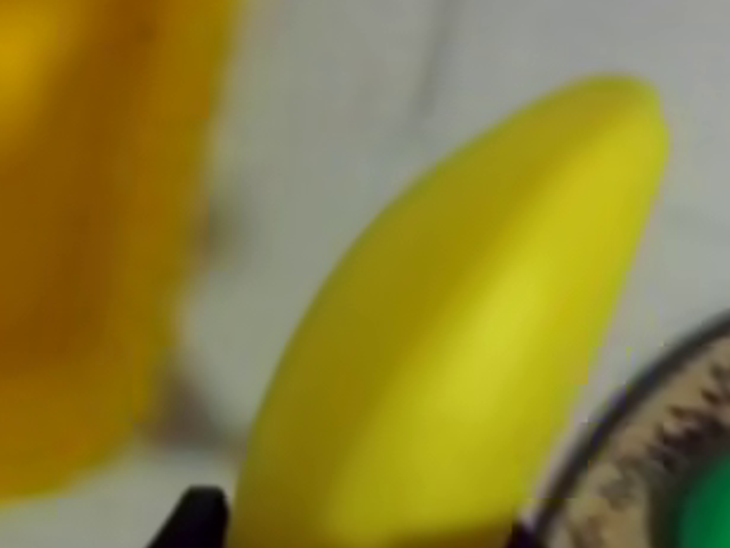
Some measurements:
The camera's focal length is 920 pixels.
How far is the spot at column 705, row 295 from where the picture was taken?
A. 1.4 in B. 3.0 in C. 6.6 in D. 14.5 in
D.
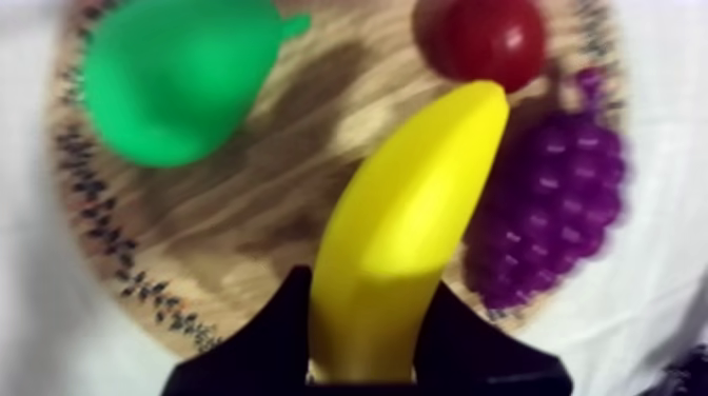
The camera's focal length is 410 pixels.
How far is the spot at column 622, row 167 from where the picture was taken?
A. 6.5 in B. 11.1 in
A.
